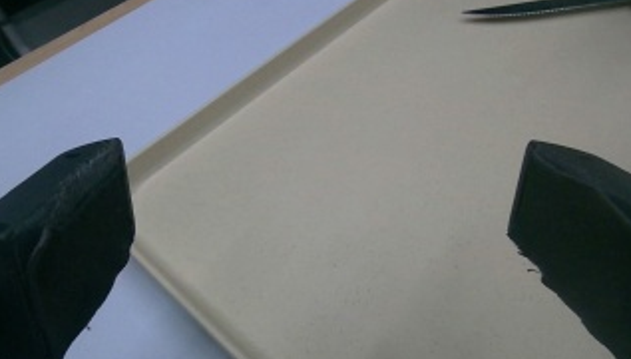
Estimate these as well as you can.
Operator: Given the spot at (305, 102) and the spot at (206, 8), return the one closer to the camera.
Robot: The spot at (305, 102), it seems.
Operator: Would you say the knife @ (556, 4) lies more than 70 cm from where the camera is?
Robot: No
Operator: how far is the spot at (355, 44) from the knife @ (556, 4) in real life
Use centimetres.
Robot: About 12.2 cm apart.
